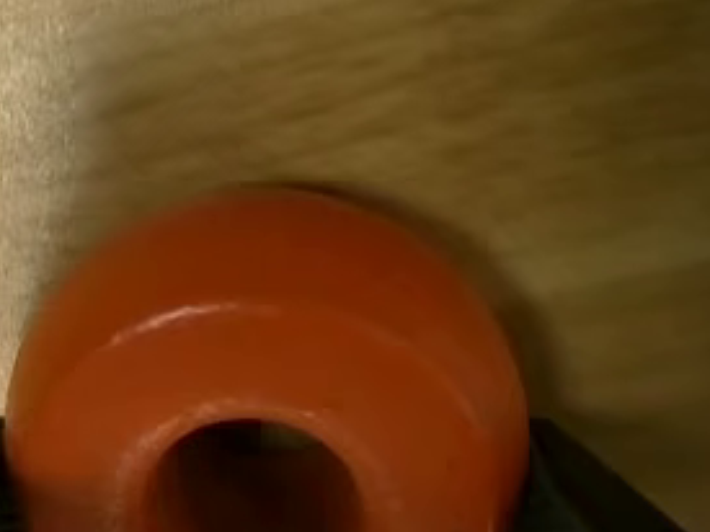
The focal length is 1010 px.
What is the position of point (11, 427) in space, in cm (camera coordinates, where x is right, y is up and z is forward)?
(-2.8, -1.3, 8.1)

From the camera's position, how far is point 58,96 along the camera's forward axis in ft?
0.28

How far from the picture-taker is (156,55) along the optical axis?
0.274 feet

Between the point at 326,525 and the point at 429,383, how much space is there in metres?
0.02

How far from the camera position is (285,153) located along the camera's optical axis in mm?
88

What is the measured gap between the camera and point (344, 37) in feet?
0.27

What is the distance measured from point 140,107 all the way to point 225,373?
0.03m

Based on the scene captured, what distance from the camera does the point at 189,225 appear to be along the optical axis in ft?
0.26

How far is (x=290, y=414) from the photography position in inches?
2.97

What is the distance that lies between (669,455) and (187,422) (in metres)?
0.05

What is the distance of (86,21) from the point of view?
8.2 centimetres

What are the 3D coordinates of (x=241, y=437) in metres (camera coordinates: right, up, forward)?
(-0.011, -0.016, 0.095)

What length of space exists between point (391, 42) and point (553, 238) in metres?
0.02

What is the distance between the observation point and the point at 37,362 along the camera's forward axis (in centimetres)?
7.9

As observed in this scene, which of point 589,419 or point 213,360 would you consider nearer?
point 213,360
